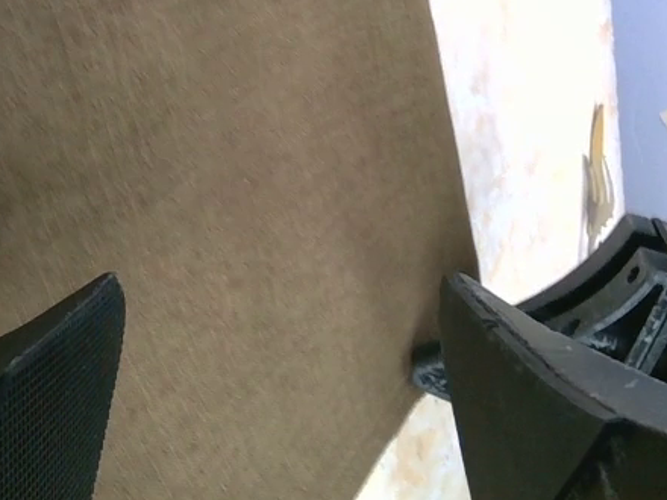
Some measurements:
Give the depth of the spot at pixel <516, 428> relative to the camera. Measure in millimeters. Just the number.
104
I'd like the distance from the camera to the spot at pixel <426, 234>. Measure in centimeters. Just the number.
33.4
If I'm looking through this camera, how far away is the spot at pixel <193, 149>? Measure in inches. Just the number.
8.1
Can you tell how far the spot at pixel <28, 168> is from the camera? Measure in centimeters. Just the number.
16.2
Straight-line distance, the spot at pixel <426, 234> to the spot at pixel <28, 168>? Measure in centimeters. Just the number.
21.3
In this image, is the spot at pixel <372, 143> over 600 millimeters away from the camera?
No.
